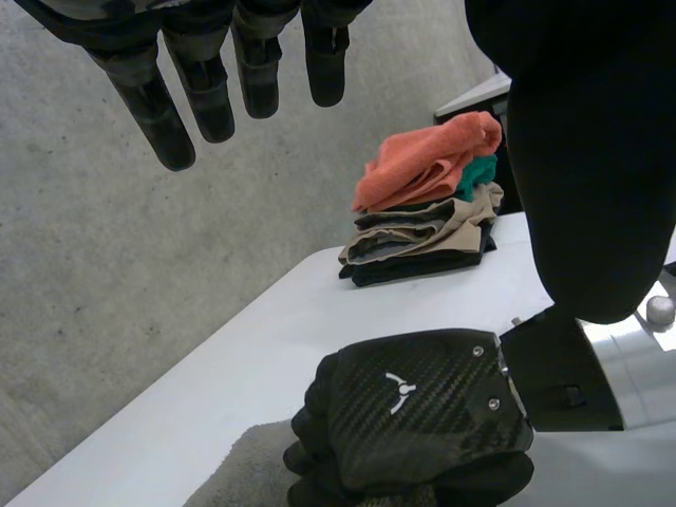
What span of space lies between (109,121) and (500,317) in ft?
2.203

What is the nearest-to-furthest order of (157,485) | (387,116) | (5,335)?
(157,485), (5,335), (387,116)

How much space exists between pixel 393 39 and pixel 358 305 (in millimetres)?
1245

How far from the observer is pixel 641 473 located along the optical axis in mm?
260

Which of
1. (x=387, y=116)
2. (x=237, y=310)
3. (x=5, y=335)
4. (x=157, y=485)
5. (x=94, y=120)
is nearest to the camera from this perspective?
(x=157, y=485)

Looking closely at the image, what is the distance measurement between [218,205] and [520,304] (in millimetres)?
598

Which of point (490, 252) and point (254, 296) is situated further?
point (254, 296)

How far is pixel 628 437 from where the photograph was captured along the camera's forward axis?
0.932 ft

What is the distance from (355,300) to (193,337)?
318 millimetres

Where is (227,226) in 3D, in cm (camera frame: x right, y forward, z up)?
(-22.7, 84.6, 6.2)

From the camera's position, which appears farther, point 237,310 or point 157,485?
point 237,310

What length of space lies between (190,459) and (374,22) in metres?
1.445

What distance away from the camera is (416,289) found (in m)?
0.610

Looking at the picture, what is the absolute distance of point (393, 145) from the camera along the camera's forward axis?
69.1 cm

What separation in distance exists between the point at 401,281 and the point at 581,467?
0.396 meters

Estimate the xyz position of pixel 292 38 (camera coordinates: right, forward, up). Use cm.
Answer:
(-12.2, 107.3, 56.9)

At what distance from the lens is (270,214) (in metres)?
0.944

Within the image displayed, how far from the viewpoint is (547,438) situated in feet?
1.007

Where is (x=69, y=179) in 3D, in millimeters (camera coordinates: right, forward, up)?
(-411, 626, 119)

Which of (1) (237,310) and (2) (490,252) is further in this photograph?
(1) (237,310)

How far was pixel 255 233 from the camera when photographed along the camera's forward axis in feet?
2.958

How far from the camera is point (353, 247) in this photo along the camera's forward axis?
65.9cm

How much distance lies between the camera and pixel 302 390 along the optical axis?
19.12 inches
